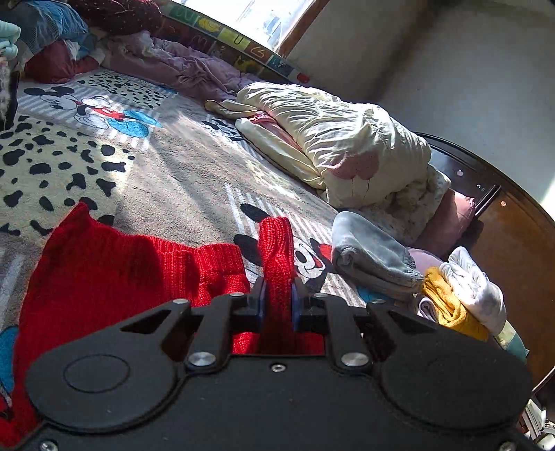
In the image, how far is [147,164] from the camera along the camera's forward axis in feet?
1.24

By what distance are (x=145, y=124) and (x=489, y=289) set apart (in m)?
0.80

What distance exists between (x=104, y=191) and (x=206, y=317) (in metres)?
0.27

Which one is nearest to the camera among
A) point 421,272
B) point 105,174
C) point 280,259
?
point 280,259

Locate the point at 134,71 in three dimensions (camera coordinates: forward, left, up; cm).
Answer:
(78.4, 57.7, 61.0)

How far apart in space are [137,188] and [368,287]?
1.415 ft

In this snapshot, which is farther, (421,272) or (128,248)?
(421,272)

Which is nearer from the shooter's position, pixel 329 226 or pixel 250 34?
pixel 329 226

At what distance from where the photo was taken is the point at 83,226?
0.19 m

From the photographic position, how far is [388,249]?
0.54m

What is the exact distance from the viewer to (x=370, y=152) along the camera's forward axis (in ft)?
2.50

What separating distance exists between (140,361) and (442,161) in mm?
1380

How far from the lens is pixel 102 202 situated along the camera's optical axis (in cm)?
25.1

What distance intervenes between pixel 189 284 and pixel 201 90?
40.47 inches

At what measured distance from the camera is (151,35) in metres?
0.88

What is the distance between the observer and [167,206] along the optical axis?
323 millimetres

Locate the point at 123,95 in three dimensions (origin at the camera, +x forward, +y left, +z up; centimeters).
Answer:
(58.5, 45.3, 37.4)

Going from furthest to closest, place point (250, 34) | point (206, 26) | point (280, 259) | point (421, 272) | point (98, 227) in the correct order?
point (250, 34) > point (206, 26) > point (421, 272) > point (98, 227) > point (280, 259)

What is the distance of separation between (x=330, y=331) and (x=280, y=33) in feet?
5.59

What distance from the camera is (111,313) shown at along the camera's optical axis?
0.16 metres

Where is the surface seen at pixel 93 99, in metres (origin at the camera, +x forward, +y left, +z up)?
(0.451, 0.448, 0.300)

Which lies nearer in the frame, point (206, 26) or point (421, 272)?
point (421, 272)

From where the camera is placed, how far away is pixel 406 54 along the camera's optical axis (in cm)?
145.9
